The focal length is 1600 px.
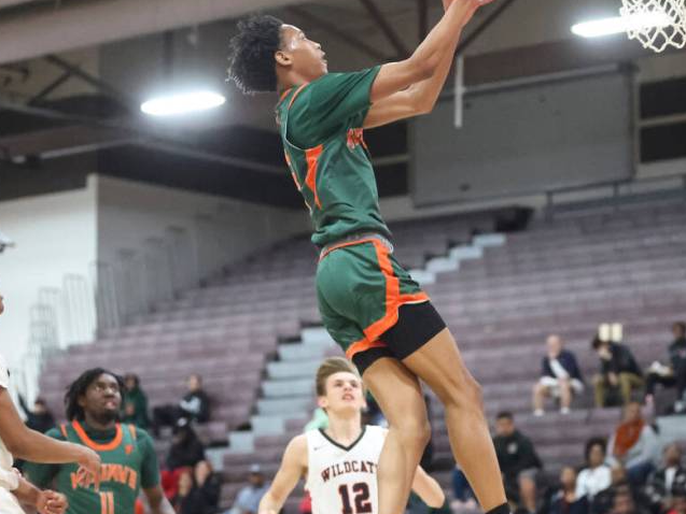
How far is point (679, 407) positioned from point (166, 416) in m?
7.42

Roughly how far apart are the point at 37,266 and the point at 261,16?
22.2 m

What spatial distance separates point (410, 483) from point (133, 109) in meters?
19.0

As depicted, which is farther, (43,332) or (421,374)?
(43,332)

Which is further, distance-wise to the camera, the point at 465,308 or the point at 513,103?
the point at 513,103

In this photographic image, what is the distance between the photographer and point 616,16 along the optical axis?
70.2 feet

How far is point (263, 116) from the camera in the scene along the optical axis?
24.5m

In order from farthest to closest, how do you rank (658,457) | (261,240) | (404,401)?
1. (261,240)
2. (658,457)
3. (404,401)

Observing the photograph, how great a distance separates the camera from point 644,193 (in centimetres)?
2599

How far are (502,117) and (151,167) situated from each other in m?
6.34

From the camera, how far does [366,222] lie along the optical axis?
19.1 feet

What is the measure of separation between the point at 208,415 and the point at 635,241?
6.65m

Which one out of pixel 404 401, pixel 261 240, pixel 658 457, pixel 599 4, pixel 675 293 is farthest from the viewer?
pixel 261 240

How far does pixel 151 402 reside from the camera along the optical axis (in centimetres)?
2326

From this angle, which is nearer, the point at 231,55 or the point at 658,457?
the point at 231,55

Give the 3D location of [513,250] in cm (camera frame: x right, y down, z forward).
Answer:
(264, -11, 2485)

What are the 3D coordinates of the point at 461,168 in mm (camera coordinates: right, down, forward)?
(2097, -1573, 28378)

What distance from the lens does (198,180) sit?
2970 centimetres

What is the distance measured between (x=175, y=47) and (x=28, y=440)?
66.7ft

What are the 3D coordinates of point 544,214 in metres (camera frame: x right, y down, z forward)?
(3.37, -0.71, 26.81)

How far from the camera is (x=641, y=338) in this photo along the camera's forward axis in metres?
19.6

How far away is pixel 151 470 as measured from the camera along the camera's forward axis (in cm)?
878

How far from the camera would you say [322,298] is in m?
5.84
